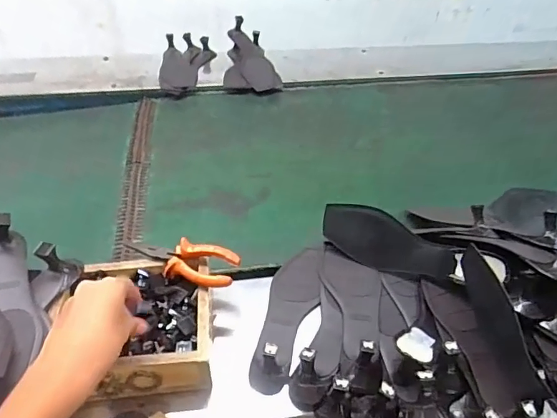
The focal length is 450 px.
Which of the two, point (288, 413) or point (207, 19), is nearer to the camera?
point (288, 413)

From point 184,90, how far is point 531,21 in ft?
5.869

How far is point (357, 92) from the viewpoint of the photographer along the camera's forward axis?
43.67 inches

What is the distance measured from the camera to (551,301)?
0.516 meters

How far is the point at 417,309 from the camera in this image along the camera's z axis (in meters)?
0.578

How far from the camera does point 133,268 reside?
0.555m

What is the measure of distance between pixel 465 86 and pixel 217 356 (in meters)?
0.909

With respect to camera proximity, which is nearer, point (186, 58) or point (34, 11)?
point (186, 58)

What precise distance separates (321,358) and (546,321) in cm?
26.6

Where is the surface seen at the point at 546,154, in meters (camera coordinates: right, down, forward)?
(0.546, -0.112, 0.913)

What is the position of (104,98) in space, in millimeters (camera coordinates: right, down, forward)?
(-394, -250, 1012)

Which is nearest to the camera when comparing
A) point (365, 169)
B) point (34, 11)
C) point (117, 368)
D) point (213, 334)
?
point (117, 368)

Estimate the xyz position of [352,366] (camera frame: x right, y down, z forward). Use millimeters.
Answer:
(84, 178, 505)

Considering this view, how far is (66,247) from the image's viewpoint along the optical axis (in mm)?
691

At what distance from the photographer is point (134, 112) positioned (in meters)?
0.989

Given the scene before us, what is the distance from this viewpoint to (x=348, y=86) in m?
1.120

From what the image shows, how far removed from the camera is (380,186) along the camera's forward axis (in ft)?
2.664

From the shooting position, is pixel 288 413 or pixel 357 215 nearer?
pixel 288 413

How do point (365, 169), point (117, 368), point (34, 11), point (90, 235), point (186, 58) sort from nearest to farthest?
point (117, 368) → point (90, 235) → point (365, 169) → point (186, 58) → point (34, 11)

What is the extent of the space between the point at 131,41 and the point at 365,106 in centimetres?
171.7

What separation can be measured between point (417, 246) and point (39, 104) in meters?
0.873

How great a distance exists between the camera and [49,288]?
51.9 centimetres

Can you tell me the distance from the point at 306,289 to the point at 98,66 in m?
0.827
